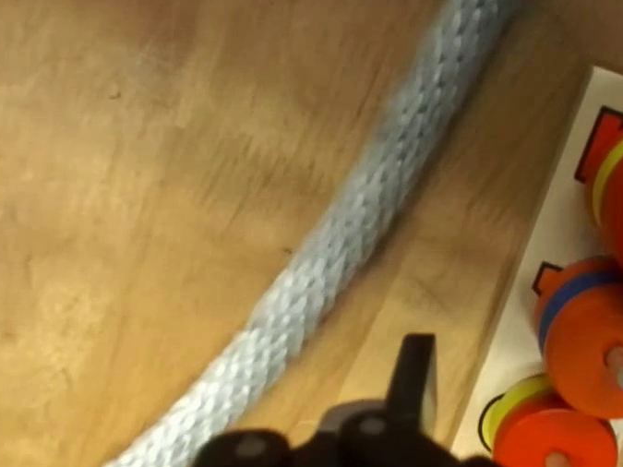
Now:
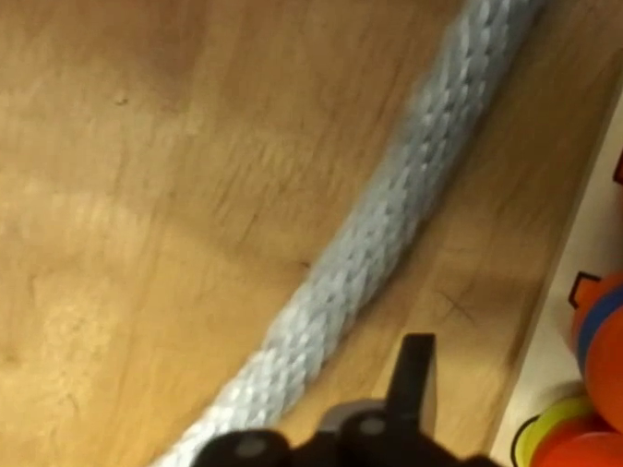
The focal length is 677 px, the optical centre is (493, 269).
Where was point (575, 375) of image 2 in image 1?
[537, 356]
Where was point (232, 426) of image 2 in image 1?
[217, 402]
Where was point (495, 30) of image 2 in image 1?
[466, 39]
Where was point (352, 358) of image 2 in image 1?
[330, 339]
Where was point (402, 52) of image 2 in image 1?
[381, 55]
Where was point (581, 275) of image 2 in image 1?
[544, 265]
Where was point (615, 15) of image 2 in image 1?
[579, 25]
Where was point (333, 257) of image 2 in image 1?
[314, 244]
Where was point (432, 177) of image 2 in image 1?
[406, 173]
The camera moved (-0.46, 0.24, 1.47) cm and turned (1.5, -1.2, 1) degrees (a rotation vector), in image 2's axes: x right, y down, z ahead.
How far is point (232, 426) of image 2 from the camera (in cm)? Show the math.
Same point in image 1: (217, 402)
Lens distortion: small
Corrected for the turn = (217, 402) rotated by (-1.5, 1.2, -1) degrees = (234, 424)
Shift in x = 234 - 232 = 2 px, too small to triangulate
Depth ≈ 19.5 cm
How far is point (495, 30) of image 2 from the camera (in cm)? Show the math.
Same point in image 1: (466, 39)
Lens distortion: small
Corrected for the turn = (466, 39) rotated by (-1.5, 1.2, -1) degrees = (477, 59)
Shift in y = 59 - 30 = 29 px
Pixels from centre = 59 - 269 = -210 px
Depth = (focal length × move down - pixels from centre × move ahead) / shift = (677 × 0.24 - (-210) × 1.47) / 29 = (162.48 - (-308.7)) / 29 = 471.18 / 29 = 16.2 cm
